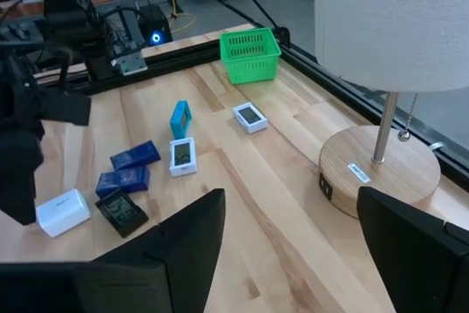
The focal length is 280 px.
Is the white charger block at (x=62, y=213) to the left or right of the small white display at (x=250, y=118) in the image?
Left
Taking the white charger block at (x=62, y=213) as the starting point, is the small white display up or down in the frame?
Up
